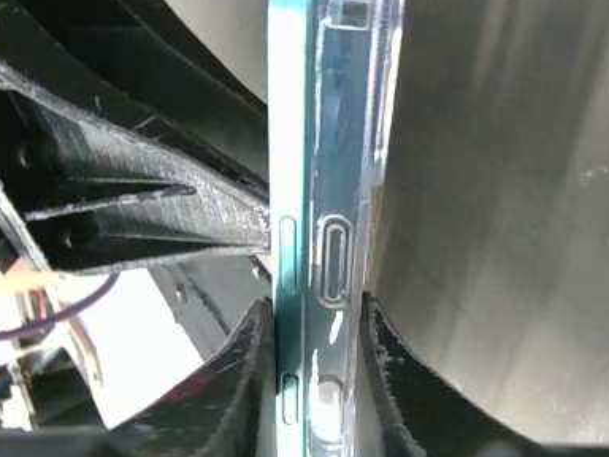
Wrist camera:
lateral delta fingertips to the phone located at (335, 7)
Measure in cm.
0.3 centimetres right
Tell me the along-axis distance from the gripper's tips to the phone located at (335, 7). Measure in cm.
1.2 centimetres
